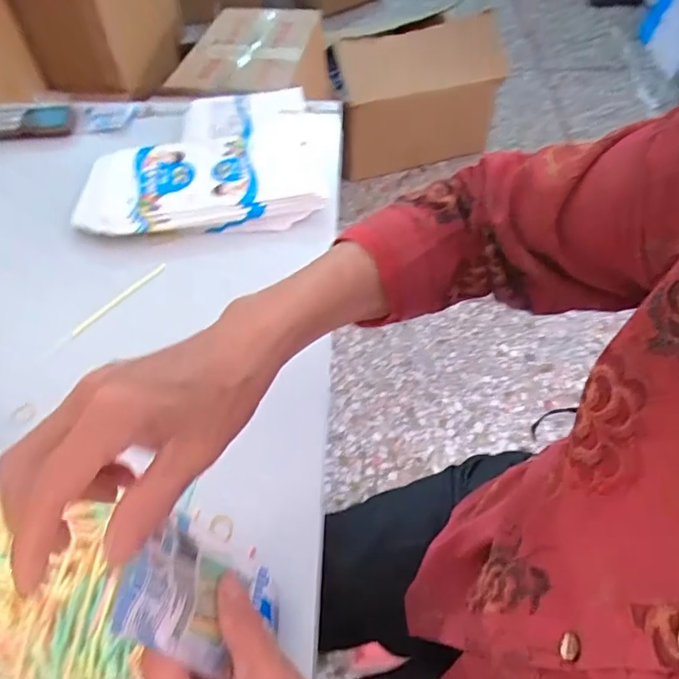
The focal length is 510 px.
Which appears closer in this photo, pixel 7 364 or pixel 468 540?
pixel 468 540

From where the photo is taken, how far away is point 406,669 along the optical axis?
51.1 cm

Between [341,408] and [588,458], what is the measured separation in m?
0.957

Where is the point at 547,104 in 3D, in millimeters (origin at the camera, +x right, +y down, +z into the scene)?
(869, -986, 2153)

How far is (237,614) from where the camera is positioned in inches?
10.28

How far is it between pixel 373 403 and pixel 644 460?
0.984 metres

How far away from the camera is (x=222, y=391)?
0.234 meters

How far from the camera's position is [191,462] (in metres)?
0.228

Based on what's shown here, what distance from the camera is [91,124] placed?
760mm

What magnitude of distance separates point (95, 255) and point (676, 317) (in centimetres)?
58.8

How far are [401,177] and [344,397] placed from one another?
909 millimetres

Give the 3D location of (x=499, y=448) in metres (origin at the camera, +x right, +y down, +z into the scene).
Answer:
(0.358, 0.244, 1.145)

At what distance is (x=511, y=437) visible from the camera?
1.152 metres

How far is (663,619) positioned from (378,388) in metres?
1.022

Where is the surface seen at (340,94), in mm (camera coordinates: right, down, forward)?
(2, -778, 1625)

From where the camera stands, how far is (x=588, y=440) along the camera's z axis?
0.275 metres

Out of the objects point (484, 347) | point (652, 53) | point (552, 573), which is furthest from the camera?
point (652, 53)

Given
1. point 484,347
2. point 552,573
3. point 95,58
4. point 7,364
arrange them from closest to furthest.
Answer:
1. point 552,573
2. point 7,364
3. point 95,58
4. point 484,347

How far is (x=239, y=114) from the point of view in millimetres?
757

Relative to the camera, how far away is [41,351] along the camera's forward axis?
22.20 inches

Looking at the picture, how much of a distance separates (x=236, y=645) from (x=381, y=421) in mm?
959

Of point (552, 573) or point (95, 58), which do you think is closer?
point (552, 573)

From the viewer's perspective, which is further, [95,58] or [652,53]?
[652,53]
